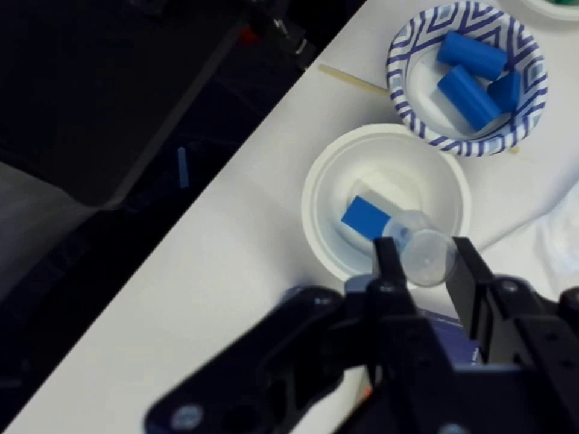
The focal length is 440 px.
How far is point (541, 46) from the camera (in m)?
0.447
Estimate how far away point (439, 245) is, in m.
0.164
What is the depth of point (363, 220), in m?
0.437
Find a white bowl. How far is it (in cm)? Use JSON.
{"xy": [329, 193], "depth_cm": 45.9}
